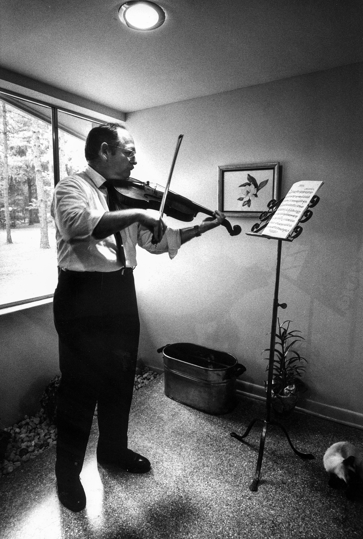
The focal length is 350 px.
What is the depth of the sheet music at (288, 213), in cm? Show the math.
Endpoints: (311, 180), (273, 237)
Physical span: about 33.6 cm
Apparent span = sqrt((311 - 273)^2 + (237 - 180)^2) = 69 px
Distance = focal length * physical span / apparent span = 350 * 33.6 / 69 = 170.4 cm
